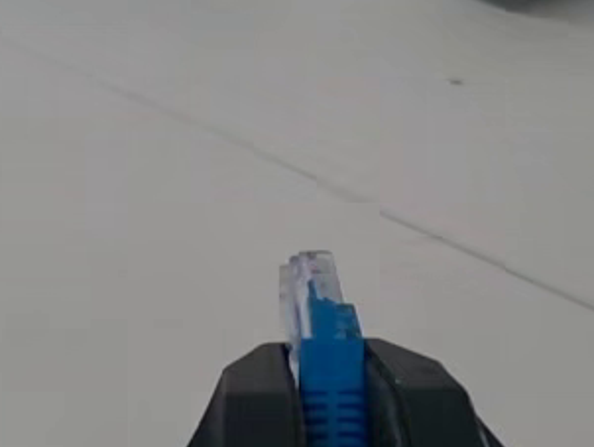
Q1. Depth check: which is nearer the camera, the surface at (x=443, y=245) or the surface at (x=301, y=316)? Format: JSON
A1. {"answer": "surface at (x=301, y=316)"}

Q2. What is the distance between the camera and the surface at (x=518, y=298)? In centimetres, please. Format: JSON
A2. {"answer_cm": 19.8}

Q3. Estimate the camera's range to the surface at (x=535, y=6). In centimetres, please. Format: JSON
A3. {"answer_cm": 30.1}

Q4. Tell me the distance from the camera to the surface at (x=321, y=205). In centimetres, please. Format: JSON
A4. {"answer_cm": 22.3}

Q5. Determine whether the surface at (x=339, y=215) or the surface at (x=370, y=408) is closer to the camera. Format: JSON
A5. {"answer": "surface at (x=370, y=408)"}

